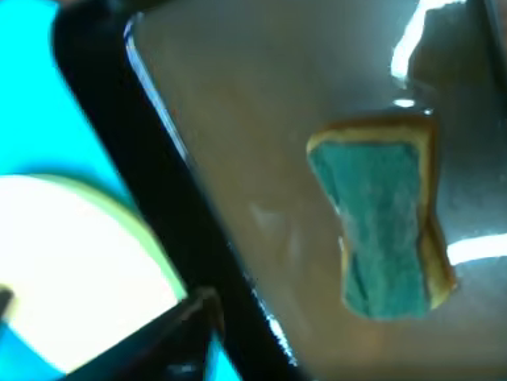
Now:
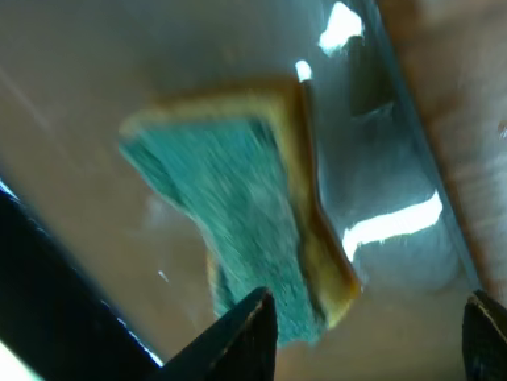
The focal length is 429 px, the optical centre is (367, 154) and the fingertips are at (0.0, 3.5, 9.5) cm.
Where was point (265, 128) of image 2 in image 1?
[413, 152]
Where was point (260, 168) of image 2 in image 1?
[404, 180]
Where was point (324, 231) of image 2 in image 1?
[433, 232]
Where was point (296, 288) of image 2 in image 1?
[412, 273]
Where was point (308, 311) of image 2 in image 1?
[420, 292]
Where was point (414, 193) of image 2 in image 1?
out of view
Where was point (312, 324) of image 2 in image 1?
[422, 303]
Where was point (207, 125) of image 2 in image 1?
[373, 147]
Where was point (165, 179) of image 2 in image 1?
[330, 182]
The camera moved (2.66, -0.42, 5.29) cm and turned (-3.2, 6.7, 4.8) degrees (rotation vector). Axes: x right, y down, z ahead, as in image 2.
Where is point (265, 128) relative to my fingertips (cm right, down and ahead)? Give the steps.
Same point in image 1: (413, 152)
Lens distortion: small
With the camera's turn undone = (413, 152) rotated by (3.2, -6.7, -4.8) degrees = (361, 126)
Parallax in x = 361 - 265 = 96 px
Pixels from centre = 361 - 367 = -6 px
Depth = (focal length * move right - pixels from centre * move ahead) / parallax = (429 * 2.66 - (-6) * 5.29) / 96 = (1141.14 - (-31.74)) / 96 = 1172.88 / 96 = 12.2 cm
Right of the camera = (x - centre x) * depth / focal length = (265 - 367) * 12.2 / 429 = -2.9 cm
Down from the camera = (y - centre y) * depth / focal length = (128 - 154) * 12.2 / 429 = -0.7 cm
Offset = (right, down, depth) - fingertips = (-2.9, -0.7, 12.2) - (0.0, 3.5, 9.5) = (-2.9, -4.2, 2.7) cm
Between the fingers? no
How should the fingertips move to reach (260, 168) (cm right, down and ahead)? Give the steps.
Same point in image 1: (404, 180)
Lens distortion: small
With the camera's turn undone = (404, 180) rotated by (3.2, -6.7, -4.8) degrees = (355, 155)
Parallax in x = 355 - 260 = 95 px
Pixels from centre = 355 - 367 = -12 px
Depth = (focal length * move right - pixels from centre * move ahead) / parallax = (429 * 2.66 - (-12) * 5.29) / 95 = (1141.14 - (-63.48)) / 95 = 1204.62 / 95 = 12.7 cm
Right of the camera = (x - centre x) * depth / focal length = (260 - 367) * 12.7 / 429 = -3.2 cm
Down from the camera = (y - centre y) * depth / focal length = (168 - 154) * 12.7 / 429 = 0.4 cm
Offset = (right, down, depth) - fingertips = (-3.2, 0.4, 12.7) - (0.0, 3.5, 9.5) = (-3.2, -3.1, 3.2) cm
Between the fingers? no
